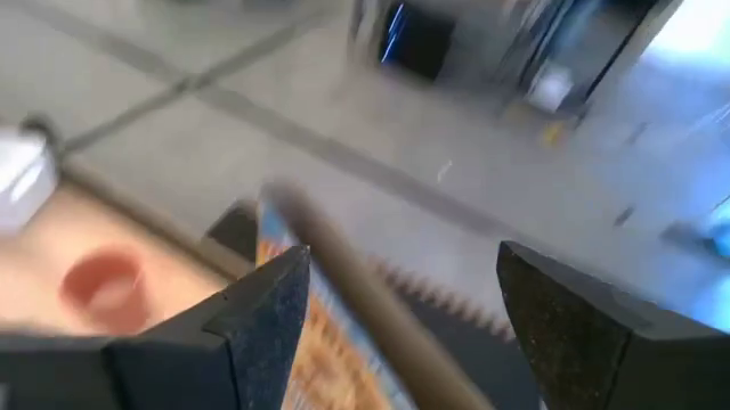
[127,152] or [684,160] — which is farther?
[684,160]

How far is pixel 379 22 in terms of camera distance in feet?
9.504

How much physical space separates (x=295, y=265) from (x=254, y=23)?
2.945 meters

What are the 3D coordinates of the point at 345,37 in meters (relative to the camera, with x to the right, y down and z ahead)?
(-0.141, -1.200, 2.677)

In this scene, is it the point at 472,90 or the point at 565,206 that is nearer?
the point at 565,206

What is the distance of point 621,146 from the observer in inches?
96.08

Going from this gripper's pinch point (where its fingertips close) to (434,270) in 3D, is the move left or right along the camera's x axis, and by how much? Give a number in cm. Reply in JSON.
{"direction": "right", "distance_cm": 28.5}

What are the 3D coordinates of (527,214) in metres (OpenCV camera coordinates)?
(0.830, 0.061, 1.883)

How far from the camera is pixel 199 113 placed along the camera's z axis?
1949 mm

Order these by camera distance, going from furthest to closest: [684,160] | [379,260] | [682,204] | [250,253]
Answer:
[684,160] → [682,204] → [379,260] → [250,253]

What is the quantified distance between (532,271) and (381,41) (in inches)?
111.37

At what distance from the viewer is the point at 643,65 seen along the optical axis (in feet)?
10.009

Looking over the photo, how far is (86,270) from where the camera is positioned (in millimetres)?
439

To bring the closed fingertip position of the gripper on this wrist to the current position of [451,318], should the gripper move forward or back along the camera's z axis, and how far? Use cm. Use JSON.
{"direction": "forward", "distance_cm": 46.1}

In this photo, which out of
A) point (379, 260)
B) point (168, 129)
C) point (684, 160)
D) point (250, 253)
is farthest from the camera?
point (684, 160)

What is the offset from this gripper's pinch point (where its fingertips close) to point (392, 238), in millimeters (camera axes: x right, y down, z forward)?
(115, 140, 1533)

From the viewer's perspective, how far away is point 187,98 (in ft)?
6.585

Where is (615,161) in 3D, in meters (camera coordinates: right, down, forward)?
(1.580, -0.261, 2.318)

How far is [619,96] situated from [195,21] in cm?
316.7

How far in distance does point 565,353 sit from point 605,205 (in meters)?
2.348

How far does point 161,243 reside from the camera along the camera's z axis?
54.9cm

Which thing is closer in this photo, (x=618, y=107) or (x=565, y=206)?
(x=565, y=206)

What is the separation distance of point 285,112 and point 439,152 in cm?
88.3

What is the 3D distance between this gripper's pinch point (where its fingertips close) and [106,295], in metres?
0.497

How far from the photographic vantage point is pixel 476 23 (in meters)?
2.636

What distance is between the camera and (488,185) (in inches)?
77.59

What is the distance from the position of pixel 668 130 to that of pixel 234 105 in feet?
9.881
